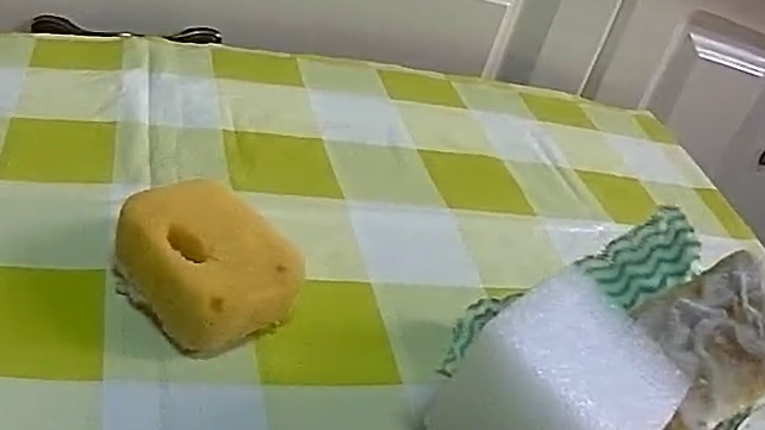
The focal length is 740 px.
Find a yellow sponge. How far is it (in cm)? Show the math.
Location: (199, 259)
Edge pixels: (133, 194), (267, 328)
Size in the image = √((267 - 133)² + (328 - 194)²) = 190 px
True size ≈ 7.3 cm
Distance from the camera = focal length · true size / size in the image = 740 · 7.3 / 190 = 28.4 cm
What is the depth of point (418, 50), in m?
0.526
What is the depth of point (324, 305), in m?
0.308
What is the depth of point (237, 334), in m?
0.271
